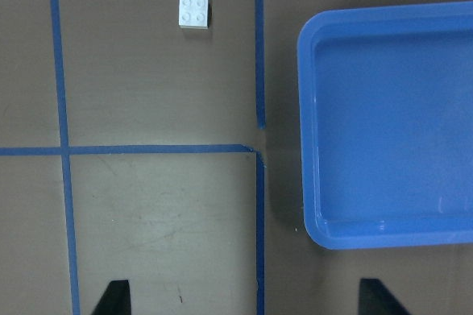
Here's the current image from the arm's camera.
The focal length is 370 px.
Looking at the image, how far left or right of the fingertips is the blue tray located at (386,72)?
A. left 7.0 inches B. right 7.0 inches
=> B
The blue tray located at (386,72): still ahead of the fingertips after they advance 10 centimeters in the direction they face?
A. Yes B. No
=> A
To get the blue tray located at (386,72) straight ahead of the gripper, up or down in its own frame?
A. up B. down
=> A
